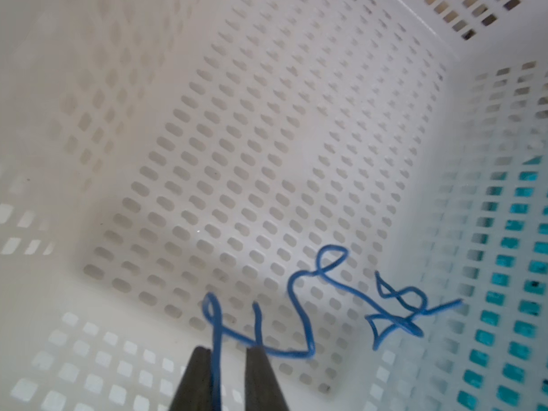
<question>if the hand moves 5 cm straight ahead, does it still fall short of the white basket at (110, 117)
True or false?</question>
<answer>True</answer>
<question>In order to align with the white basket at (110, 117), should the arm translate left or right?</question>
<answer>Left</answer>
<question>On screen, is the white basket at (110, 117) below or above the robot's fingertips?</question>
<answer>Above</answer>
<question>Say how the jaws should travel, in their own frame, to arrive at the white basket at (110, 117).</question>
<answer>Left: 6.0 cm / up: 5.2 cm / forward: 8.8 cm</answer>
